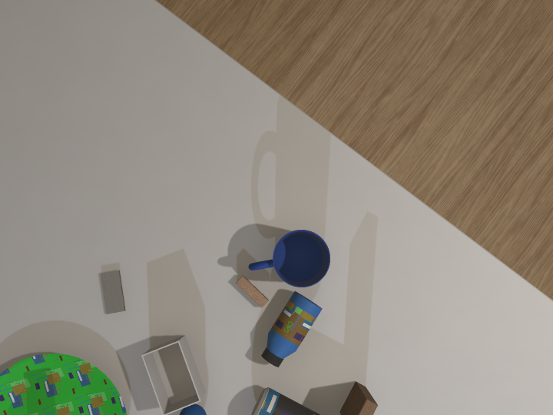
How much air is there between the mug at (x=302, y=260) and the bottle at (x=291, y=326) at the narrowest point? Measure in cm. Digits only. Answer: 1
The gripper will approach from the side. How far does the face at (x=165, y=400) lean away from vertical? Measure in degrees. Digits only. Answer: 1
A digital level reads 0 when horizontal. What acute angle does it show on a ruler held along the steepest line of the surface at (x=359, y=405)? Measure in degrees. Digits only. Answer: 89
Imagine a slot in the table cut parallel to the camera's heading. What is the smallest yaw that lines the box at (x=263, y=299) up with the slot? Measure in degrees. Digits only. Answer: 47
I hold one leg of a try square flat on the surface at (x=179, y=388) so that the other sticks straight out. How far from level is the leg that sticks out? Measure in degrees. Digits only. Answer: 90
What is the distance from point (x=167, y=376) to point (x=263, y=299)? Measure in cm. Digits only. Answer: 18
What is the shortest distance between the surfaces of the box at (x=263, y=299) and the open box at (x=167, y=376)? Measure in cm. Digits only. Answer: 11
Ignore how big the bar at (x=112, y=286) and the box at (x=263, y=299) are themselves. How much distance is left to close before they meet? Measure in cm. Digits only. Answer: 17
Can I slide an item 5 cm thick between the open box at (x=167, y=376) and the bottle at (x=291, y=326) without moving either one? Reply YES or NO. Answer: YES
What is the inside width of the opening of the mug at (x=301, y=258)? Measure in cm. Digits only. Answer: 7
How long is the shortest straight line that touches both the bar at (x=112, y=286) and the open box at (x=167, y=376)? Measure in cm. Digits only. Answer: 7
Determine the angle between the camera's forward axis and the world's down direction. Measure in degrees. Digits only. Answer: 5
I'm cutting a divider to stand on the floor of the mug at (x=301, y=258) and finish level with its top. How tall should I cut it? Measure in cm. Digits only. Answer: 8
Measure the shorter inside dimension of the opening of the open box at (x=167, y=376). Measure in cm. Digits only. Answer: 5
